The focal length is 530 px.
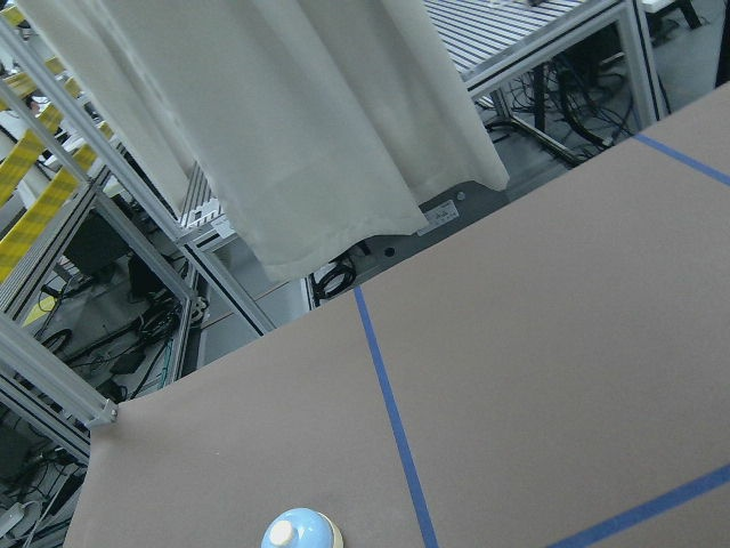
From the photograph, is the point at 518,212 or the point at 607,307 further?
the point at 518,212

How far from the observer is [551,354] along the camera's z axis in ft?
1.54

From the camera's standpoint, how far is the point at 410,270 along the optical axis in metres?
0.66

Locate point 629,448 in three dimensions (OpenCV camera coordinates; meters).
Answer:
(0.189, 0.123, 0.379)

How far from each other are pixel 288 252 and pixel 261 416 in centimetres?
37.1

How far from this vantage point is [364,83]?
0.81 meters

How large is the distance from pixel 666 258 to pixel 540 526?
0.866 ft

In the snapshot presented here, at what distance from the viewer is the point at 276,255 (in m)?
0.92

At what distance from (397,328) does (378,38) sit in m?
0.44

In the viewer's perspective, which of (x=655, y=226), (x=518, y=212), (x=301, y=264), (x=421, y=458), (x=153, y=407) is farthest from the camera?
(x=301, y=264)

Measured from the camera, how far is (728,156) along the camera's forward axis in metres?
0.52

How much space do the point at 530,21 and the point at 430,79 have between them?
17.30 inches

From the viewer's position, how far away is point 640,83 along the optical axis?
0.98 metres

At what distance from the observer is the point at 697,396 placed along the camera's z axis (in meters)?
0.38

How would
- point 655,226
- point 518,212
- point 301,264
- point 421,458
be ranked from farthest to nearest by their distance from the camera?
point 301,264
point 518,212
point 655,226
point 421,458

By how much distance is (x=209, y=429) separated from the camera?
64.1 centimetres

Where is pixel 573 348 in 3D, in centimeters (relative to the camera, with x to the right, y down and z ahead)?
(18.1, 6.3, 46.0)

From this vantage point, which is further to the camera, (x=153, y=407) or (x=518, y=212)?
(x=153, y=407)

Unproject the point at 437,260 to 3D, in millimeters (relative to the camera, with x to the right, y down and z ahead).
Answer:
(88, -19, 641)

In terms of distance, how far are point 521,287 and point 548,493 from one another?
216 mm

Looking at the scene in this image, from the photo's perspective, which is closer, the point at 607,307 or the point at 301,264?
the point at 607,307

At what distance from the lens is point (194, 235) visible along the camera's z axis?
118.6cm

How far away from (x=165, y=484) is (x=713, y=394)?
0.56 meters
